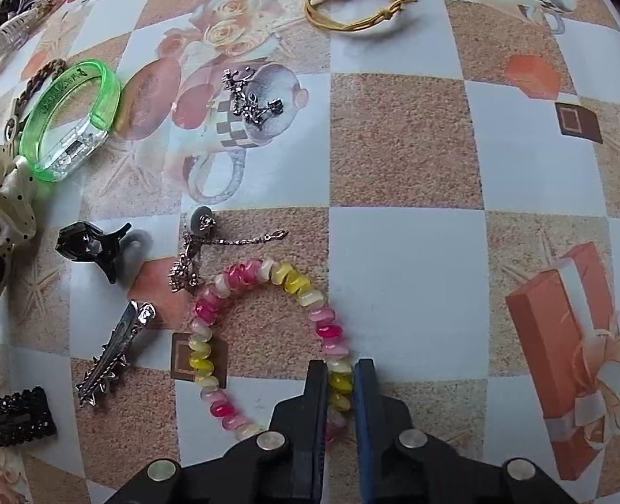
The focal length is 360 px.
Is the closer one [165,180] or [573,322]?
[573,322]

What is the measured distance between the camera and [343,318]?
13.2 cm

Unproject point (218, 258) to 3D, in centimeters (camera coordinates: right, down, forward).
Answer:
(-3.8, 0.2, 14.3)

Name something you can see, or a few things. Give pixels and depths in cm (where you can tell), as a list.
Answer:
- yellow cord bracelet (365, 6)
- pink-and-yellow spiral hair tie (267, 345)
- silver chain (191, 254)
- black rhinestone buckle (19, 417)
- counter (405, 265): 13.2 cm

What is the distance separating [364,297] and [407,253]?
0.079 feet

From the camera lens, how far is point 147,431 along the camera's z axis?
0.437 ft

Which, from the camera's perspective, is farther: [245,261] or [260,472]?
[245,261]

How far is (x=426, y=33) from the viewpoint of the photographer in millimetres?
152

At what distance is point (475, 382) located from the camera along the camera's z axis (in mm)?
120

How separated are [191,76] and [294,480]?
0.601 ft

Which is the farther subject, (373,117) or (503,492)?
(373,117)

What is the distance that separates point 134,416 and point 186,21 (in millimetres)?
220

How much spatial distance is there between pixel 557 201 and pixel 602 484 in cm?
13.8

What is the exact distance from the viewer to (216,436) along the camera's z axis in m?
0.13

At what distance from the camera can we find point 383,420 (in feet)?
0.27

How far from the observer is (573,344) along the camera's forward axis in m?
0.12

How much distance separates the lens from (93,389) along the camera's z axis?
13.3 cm

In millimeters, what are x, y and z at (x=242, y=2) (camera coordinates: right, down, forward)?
(-44, -152, 173)
